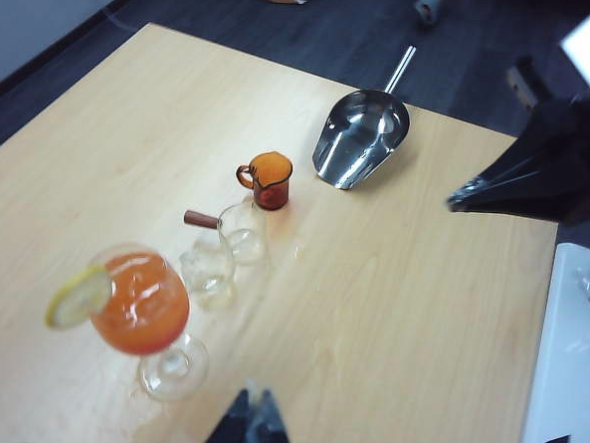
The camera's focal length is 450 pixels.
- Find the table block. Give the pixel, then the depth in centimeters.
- not in view
- Give the pixel coordinates of a metal scoop.
- (359, 137)
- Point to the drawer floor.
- not in view
